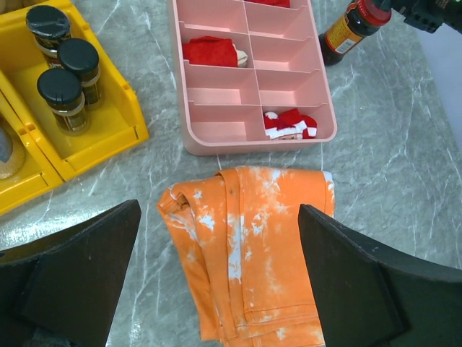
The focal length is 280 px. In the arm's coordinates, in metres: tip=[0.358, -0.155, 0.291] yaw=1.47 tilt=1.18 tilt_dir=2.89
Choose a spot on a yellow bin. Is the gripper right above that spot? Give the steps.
Yellow bin: pixel (116, 125)
Where the gripper would land: (158, 235)
Offset right in the image ≈ -0.073 m
Offset up in the image ≈ 0.152 m
Image right, in the arm's axes = (cos(yaw), sin(yaw)) = (cos(1.47), sin(1.47)) = (0.101, 0.995)
Image up, in the arm's axes = (-sin(yaw), cos(yaw)) = (-0.995, 0.101)
Move = offset right × image right + offset up × image up = -0.073 × (0.101, 0.995) + 0.152 × (-0.995, 0.101) = (-0.159, -0.057) m
Goal = tip + move = (0.358, -0.155) + (-0.159, -0.057) = (0.199, -0.212) m
Distance to move = √((-0.159)² + (-0.057)²) = 0.169 m
Lined up (within 0.02 m)? 0.169 ≥ 0.02, so no
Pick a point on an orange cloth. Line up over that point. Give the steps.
Orange cloth: pixel (253, 246)
Where the gripper would land: (158, 235)
Offset right in the image ≈ 0.131 m
Offset up in the image ≈ -0.014 m
Image right, in the arm's axes = (cos(yaw), sin(yaw)) = (cos(1.47), sin(1.47)) = (0.101, 0.995)
Image up, in the arm's axes = (-sin(yaw), cos(yaw)) = (-0.995, 0.101)
Move = offset right × image right + offset up × image up = 0.131 × (0.101, 0.995) + (-0.014) × (-0.995, 0.101) = (0.027, 0.129) m
Goal = tip + move = (0.358, -0.155) + (0.027, 0.129) = (0.385, -0.026) m
Distance to move = √(0.027² + 0.129²) = 0.132 m
Lined up to begin with (within 0.02 m)? 0.132 ≥ 0.02, so no
